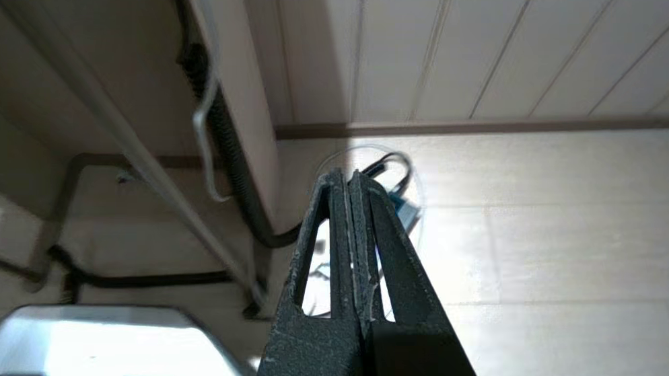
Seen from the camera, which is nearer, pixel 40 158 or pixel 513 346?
pixel 513 346

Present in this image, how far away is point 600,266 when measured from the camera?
0.94m

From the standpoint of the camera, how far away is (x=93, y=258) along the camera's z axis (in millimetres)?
995

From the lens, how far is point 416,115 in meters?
1.00

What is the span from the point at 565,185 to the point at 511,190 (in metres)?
0.12

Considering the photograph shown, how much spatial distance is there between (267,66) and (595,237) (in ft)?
2.57

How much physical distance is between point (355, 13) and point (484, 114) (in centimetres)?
43.1

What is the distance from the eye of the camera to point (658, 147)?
103.5cm

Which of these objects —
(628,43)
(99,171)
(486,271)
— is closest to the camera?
(628,43)

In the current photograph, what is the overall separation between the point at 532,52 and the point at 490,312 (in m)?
0.51

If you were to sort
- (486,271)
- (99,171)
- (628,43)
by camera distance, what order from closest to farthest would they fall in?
1. (628,43)
2. (486,271)
3. (99,171)

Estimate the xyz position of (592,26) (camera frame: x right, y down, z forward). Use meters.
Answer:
(0.424, -0.266, 0.740)

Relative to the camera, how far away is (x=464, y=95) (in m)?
0.93

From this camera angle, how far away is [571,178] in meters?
1.00

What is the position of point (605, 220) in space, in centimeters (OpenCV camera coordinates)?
(59.2, 7.1, 97.3)

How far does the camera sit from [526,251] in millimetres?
942

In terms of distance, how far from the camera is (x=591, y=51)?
0.80m

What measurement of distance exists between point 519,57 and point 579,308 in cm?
52.1

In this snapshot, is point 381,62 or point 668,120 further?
point 668,120

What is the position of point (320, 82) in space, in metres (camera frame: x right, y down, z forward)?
(-0.030, -0.215, 0.890)

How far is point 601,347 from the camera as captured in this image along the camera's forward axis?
2.879 ft

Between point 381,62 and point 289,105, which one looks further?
point 289,105

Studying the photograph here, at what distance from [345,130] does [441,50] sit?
32.5 centimetres
